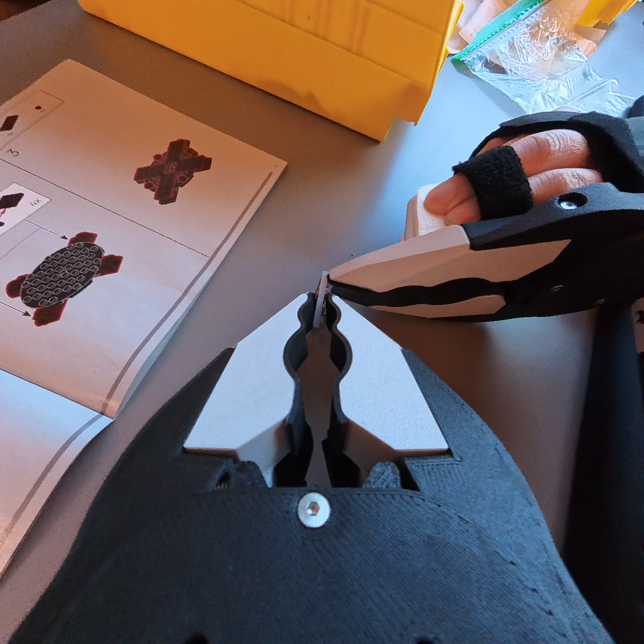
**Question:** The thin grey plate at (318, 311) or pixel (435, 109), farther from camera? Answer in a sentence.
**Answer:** Looking at the thin grey plate at (318, 311) and pixel (435, 109), the one further back is pixel (435, 109).

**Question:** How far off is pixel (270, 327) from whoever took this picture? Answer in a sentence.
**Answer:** Pixel (270, 327) has a depth from the camera of 10.7 centimeters.

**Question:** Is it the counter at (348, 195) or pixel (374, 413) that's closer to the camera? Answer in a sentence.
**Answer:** In the comparison between the counter at (348, 195) and pixel (374, 413), the closer to the camera is pixel (374, 413).

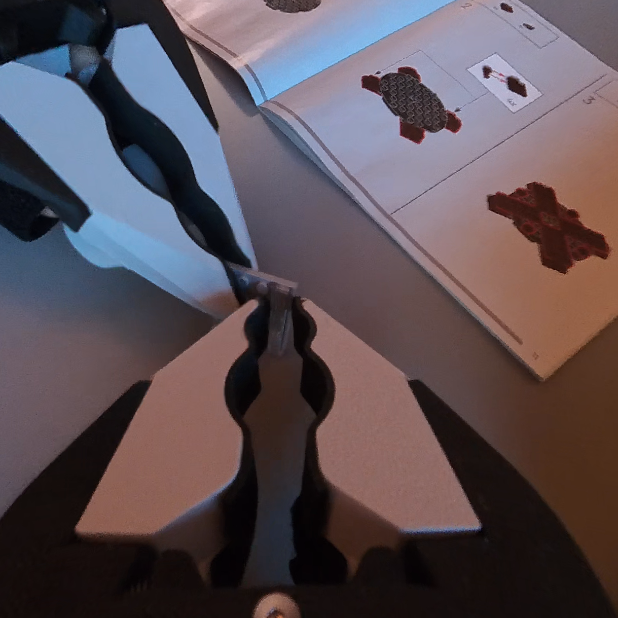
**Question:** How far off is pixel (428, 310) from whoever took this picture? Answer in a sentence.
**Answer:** Pixel (428, 310) has a depth from the camera of 18.1 centimeters.

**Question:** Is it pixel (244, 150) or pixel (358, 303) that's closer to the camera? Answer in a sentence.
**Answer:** In the comparison between pixel (244, 150) and pixel (358, 303), the closer to the camera is pixel (358, 303).

